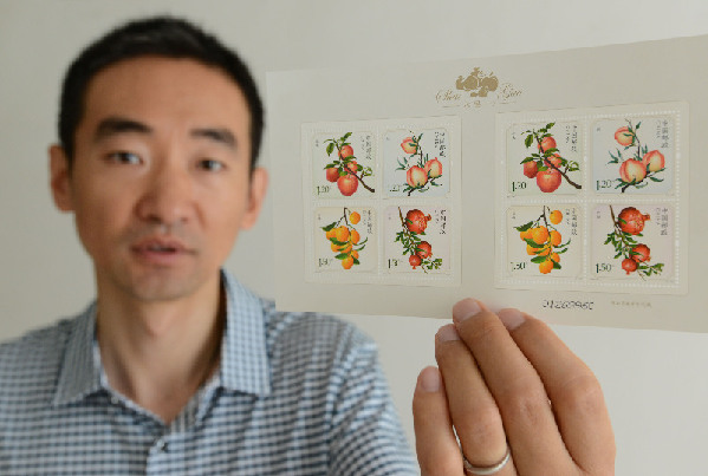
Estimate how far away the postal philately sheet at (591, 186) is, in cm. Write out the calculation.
Edges: (496, 198), (688, 198)
Actual size ≈ 7.6 cm
Size in the image = 688 - 496 = 192 px
Focal length ≈ 690 px
Depth = focal length * actual size / size in the image = 690 * 7.6 / 192 = 27.3 cm
